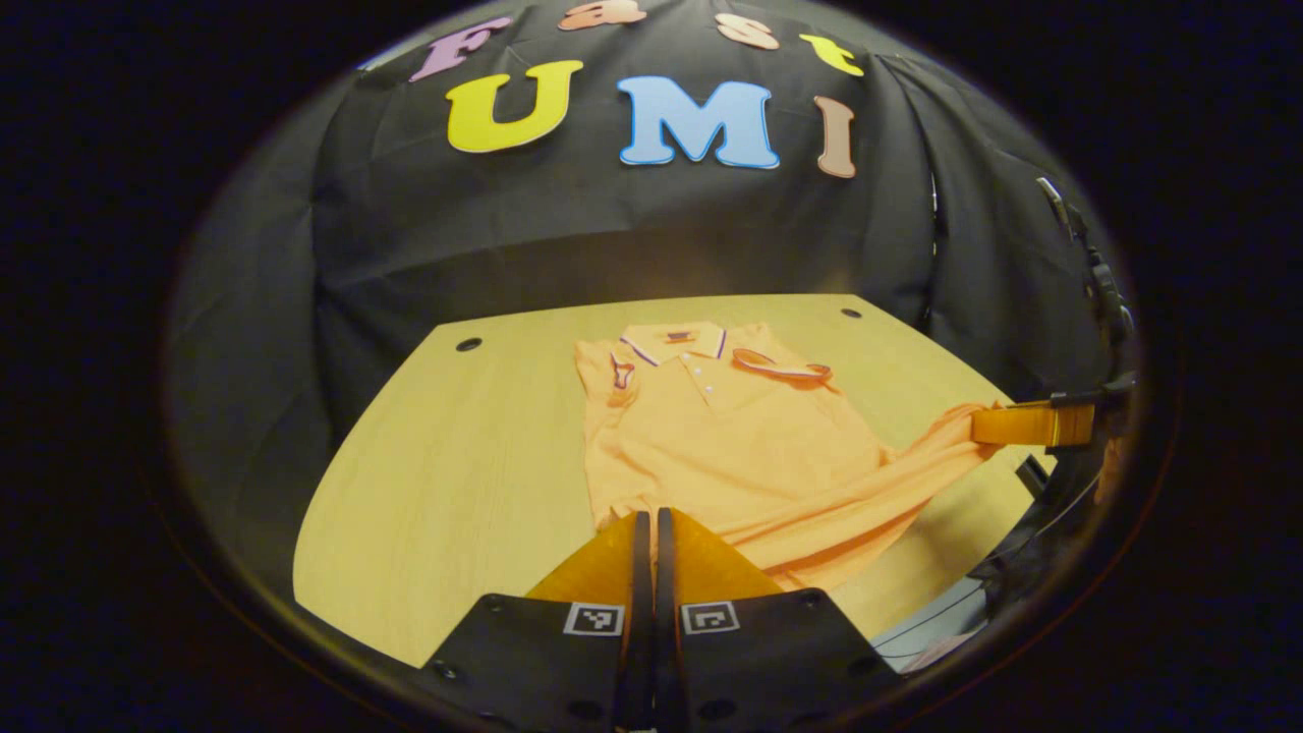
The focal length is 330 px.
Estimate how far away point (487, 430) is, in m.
0.373
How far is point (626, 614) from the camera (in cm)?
6.2
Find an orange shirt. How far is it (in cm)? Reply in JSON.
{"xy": [730, 439], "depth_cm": 34.3}
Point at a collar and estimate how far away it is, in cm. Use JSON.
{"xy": [667, 339], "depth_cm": 54.8}
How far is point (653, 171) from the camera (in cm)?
62.3
